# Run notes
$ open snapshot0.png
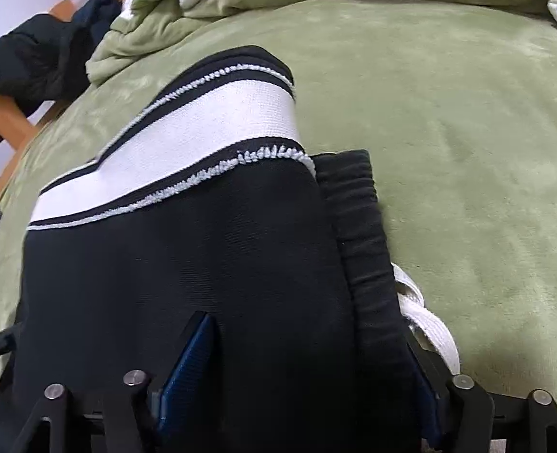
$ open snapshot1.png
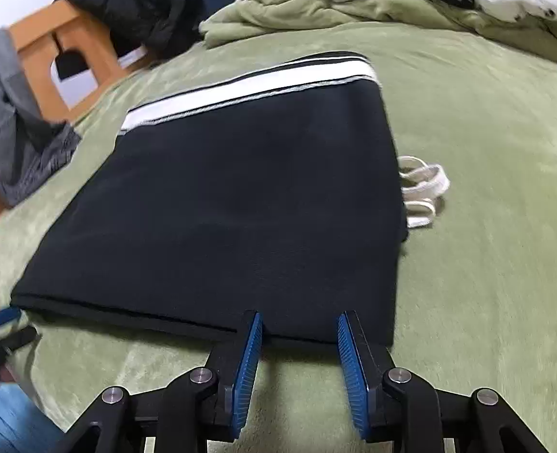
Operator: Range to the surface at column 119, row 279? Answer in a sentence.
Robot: From the lens, the surface at column 119, row 279 is about 0.157 m away.
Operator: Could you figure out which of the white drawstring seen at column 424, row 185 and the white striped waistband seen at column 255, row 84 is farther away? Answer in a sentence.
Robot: Of the white drawstring seen at column 424, row 185 and the white striped waistband seen at column 255, row 84, the camera is farther from the white striped waistband.
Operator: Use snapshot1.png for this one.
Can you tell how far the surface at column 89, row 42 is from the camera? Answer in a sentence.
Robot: The surface at column 89, row 42 is at a depth of 0.627 m.
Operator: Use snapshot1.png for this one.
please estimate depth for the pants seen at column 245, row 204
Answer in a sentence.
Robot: In camera coordinates, the pants seen at column 245, row 204 have a depth of 0.170 m.
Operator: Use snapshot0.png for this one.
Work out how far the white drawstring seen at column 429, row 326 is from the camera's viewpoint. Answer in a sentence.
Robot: The estimated depth of the white drawstring seen at column 429, row 326 from the camera is 0.102 m.
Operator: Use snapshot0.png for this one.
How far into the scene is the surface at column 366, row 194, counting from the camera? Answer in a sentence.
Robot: The surface at column 366, row 194 sits 0.140 m from the camera.
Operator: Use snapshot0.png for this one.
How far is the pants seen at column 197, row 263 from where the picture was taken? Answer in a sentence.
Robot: From where the picture was taken, the pants seen at column 197, row 263 are about 0.142 m away.
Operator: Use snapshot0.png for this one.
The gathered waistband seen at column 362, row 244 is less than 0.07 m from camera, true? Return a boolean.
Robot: False
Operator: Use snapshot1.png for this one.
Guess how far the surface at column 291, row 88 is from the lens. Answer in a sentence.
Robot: The range from the camera to the surface at column 291, row 88 is 0.230 m.
